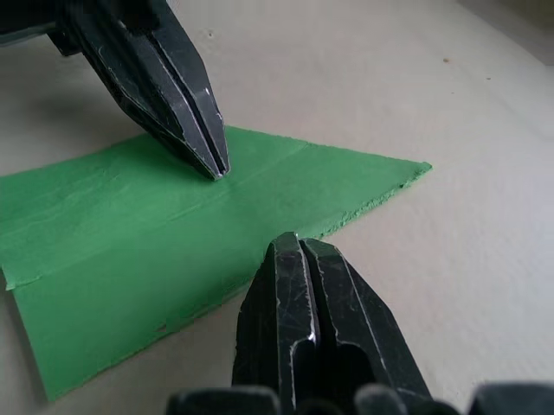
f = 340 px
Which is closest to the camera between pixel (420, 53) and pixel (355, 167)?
Pixel (355, 167) is nearer.
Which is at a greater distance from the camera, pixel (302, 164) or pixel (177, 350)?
It's pixel (302, 164).
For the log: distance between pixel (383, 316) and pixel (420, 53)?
Straight line: 0.172 metres.
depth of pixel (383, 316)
Approximately 0.065 metres.
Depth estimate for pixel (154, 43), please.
About 0.112 metres.
